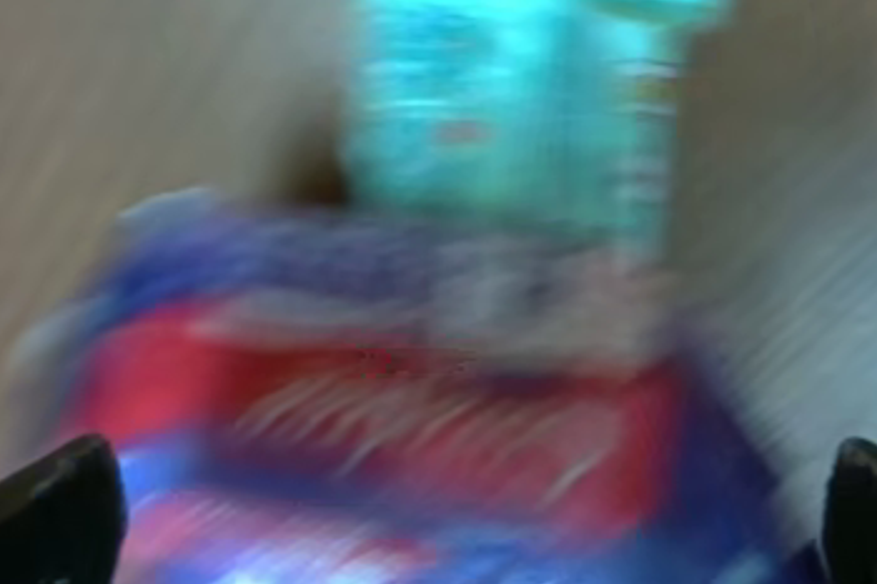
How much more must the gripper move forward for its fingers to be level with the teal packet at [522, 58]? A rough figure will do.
10 centimetres
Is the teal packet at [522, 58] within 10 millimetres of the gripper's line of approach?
No
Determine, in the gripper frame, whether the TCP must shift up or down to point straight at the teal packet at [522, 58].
Up
